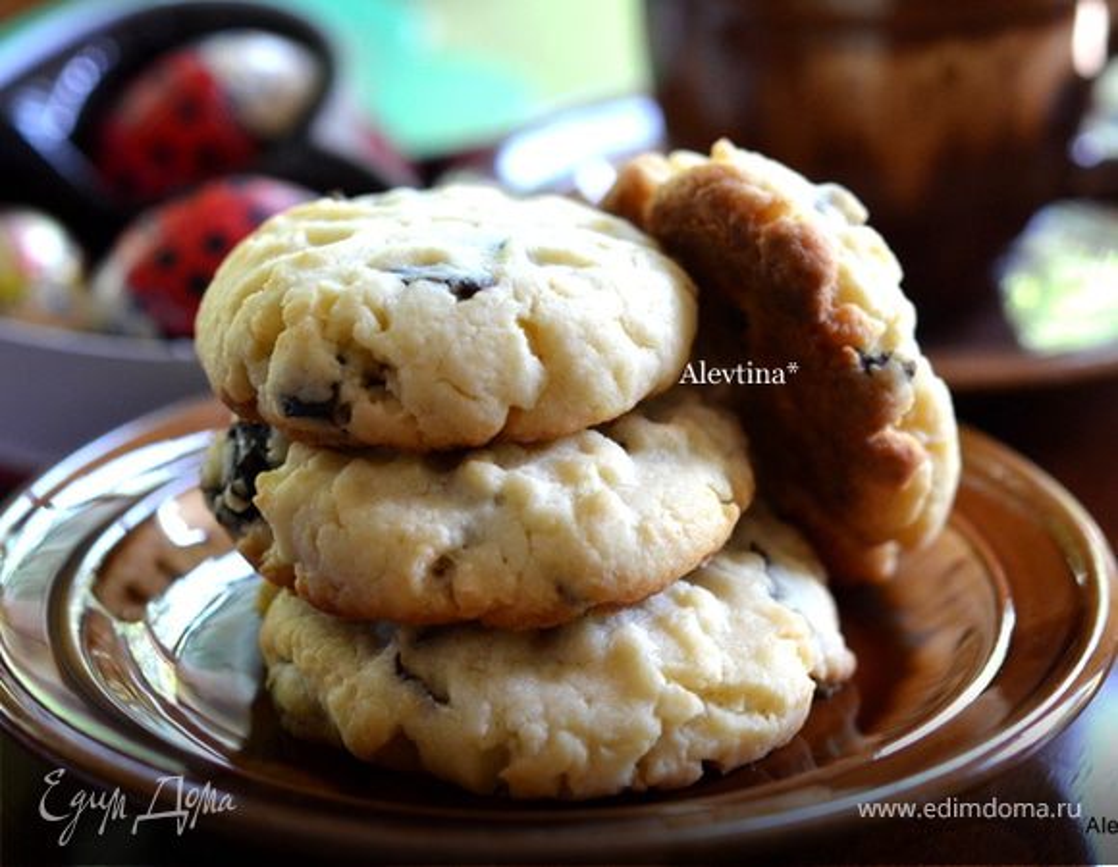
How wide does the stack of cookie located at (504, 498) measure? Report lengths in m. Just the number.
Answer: 0.068
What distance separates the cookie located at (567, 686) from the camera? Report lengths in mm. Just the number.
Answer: 271
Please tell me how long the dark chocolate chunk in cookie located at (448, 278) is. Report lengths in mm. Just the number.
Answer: 13
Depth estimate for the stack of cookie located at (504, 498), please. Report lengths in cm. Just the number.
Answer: 27.0
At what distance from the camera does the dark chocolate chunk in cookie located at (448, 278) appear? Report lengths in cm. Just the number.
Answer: 27.8
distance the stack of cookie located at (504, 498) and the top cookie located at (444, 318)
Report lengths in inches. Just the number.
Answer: 0.9
